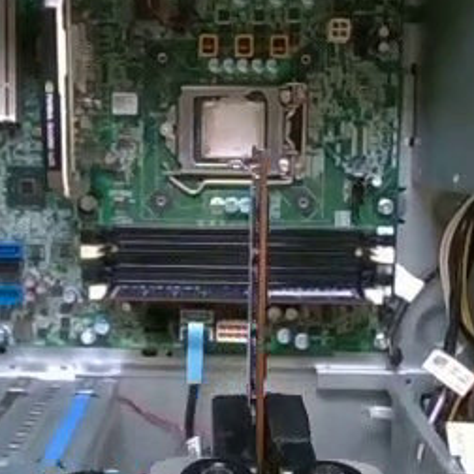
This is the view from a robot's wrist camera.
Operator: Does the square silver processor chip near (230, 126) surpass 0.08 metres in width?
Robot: no
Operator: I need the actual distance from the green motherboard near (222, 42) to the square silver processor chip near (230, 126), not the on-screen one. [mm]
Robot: approximately 44 millimetres
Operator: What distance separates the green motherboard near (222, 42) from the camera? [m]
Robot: approximately 0.388 metres
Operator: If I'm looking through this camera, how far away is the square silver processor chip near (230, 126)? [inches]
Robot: approximately 15.2 inches
